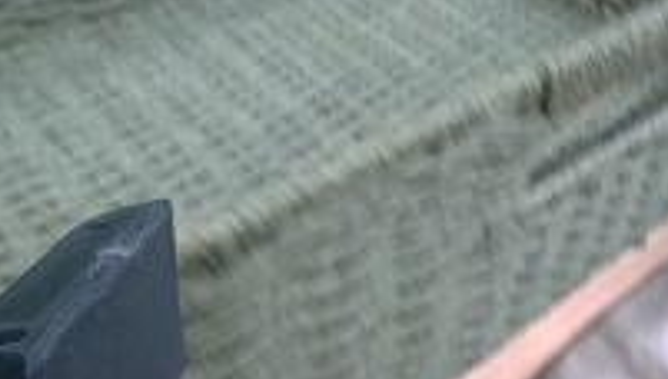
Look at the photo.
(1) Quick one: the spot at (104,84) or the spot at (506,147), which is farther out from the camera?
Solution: spot at (104,84)
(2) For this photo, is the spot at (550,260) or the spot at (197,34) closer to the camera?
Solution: spot at (550,260)
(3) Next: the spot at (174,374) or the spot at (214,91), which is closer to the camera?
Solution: spot at (174,374)
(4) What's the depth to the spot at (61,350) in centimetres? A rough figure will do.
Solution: 7
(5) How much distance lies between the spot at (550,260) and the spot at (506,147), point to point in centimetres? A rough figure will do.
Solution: 8
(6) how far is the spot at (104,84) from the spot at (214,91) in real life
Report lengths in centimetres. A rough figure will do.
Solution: 5
